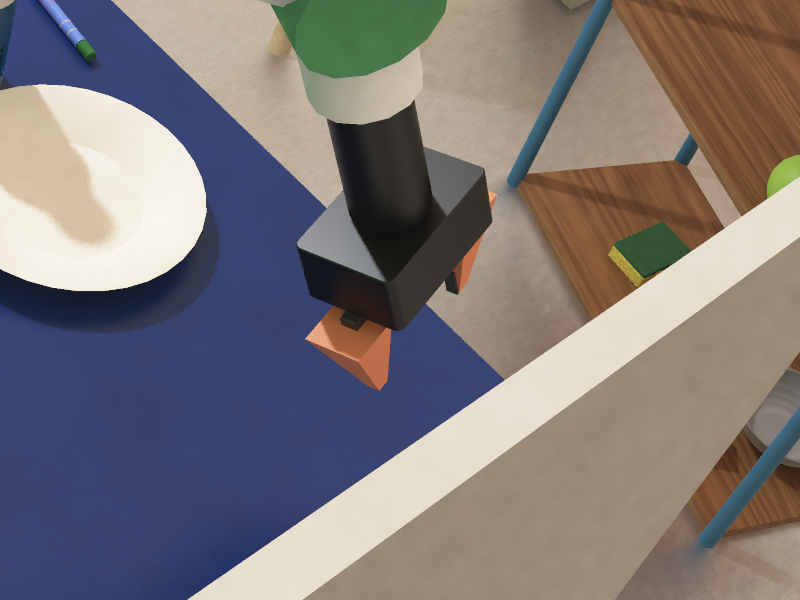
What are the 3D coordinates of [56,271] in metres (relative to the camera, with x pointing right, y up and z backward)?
(-0.189, 0.016, -1.023)

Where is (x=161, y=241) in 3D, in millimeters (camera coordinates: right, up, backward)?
(-136, 33, -1061)

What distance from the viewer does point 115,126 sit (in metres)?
1.108

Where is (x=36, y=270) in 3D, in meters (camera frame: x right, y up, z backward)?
(-0.199, 0.016, -1.018)

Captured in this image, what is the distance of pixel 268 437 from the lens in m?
1.011

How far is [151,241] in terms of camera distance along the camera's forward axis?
1.061 m

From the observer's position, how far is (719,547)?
2.009 metres

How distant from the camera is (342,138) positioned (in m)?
0.821

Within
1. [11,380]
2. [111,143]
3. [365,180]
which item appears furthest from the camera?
[111,143]

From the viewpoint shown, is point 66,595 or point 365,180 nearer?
point 365,180

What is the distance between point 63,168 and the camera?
108.5 cm

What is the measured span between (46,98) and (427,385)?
28.4 centimetres

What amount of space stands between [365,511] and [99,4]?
69.4 cm

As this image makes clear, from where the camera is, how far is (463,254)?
0.891m

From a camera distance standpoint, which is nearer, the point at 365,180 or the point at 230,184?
the point at 365,180

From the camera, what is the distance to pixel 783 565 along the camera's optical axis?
2.020 metres

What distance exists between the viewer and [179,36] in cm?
226.7

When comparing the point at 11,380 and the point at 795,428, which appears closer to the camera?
the point at 11,380

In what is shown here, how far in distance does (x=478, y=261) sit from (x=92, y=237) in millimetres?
1149

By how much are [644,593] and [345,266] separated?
116.6 centimetres

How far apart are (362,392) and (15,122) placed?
260 mm

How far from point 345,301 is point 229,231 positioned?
240mm

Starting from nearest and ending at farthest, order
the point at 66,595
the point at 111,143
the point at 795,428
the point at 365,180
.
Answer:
the point at 365,180
the point at 66,595
the point at 111,143
the point at 795,428
